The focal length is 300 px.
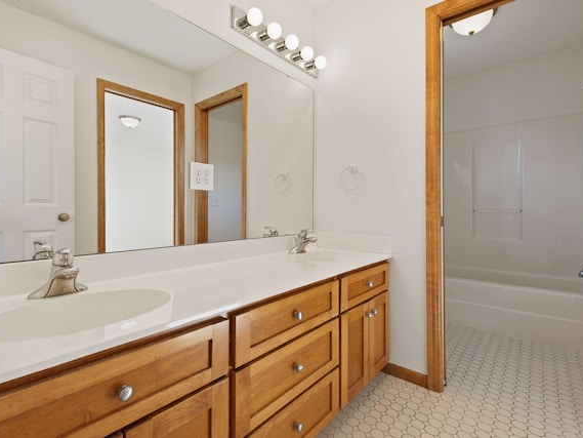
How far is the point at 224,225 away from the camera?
1.52 meters

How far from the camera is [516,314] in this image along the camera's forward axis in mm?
2228

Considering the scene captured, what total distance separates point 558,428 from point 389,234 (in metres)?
1.09

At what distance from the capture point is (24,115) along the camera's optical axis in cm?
91

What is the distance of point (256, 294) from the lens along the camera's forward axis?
0.90 metres

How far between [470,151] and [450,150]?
200 mm

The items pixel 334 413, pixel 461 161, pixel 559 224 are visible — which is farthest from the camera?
pixel 461 161

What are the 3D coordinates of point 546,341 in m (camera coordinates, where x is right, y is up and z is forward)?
(1.76, -0.84, 2.12)

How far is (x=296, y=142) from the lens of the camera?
1.97m

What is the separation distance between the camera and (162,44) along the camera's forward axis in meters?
1.25

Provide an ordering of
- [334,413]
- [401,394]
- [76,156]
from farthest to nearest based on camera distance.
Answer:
[401,394] > [334,413] > [76,156]

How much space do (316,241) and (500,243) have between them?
218 cm

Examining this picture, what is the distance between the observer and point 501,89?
2967 millimetres

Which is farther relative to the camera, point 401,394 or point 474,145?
point 474,145

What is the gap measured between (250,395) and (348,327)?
610 millimetres

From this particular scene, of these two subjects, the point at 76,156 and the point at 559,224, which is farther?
the point at 559,224

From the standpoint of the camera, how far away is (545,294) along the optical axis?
212 centimetres

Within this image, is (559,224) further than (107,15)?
Yes

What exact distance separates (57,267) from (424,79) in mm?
1808

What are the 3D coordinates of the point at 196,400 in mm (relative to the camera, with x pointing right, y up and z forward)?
(-235, -448, 740)

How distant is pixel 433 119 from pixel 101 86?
4.96 ft

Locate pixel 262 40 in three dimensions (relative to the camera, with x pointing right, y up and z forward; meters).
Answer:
(-0.16, 1.00, 1.69)

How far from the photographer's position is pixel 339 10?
1.95 metres
